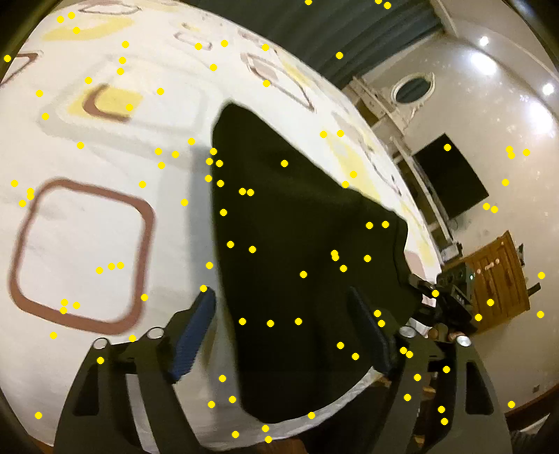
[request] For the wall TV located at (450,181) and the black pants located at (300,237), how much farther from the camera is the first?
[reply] about 141.8cm
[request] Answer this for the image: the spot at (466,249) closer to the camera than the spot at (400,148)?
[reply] yep
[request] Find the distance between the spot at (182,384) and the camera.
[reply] about 9.6cm
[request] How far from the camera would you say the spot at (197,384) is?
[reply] about 10.1cm
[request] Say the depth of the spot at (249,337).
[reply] about 12.8cm
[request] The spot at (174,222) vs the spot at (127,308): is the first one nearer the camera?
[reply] nope
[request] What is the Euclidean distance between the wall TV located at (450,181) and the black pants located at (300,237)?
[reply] about 221.7cm
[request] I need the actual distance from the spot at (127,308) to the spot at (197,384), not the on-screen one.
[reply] about 6.1cm
